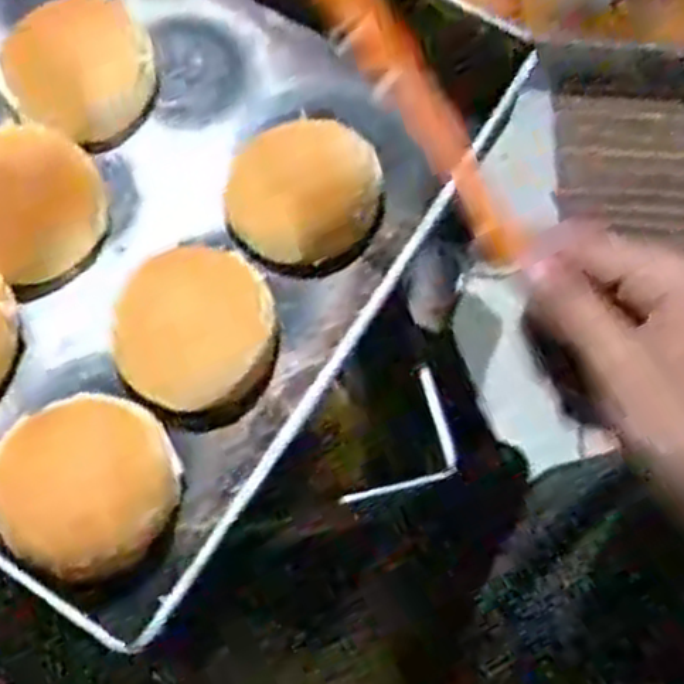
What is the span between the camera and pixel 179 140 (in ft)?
2.127

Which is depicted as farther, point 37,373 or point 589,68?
point 589,68

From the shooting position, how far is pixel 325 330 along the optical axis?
61.3 centimetres

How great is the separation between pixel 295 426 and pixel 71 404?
13.4 cm

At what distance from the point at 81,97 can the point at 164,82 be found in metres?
0.065

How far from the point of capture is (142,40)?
0.654 metres

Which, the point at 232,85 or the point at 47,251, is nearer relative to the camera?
the point at 47,251

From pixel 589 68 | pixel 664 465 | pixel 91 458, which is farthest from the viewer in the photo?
pixel 589 68

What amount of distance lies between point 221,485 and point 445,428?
0.424 feet

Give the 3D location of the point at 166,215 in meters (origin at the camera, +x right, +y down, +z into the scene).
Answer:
(-0.110, -0.079, 0.641)

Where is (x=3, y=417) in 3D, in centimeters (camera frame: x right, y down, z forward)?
(-19.6, 4.4, 58.8)

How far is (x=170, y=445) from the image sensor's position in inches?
22.48

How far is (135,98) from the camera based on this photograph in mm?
654

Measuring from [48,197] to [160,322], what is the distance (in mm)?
99

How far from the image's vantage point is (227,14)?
70.6 centimetres

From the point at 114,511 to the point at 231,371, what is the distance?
0.103 meters

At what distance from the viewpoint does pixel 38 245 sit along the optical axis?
0.603m

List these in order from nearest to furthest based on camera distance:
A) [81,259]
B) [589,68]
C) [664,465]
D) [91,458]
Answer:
[664,465], [91,458], [81,259], [589,68]

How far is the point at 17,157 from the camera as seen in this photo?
1.923 ft

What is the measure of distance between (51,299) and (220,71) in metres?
0.191

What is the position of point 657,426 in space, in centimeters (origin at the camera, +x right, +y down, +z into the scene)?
(12.0, 3.2, 40.7)

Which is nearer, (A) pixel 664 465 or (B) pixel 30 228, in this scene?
(A) pixel 664 465

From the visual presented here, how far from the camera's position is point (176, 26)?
27.66 inches
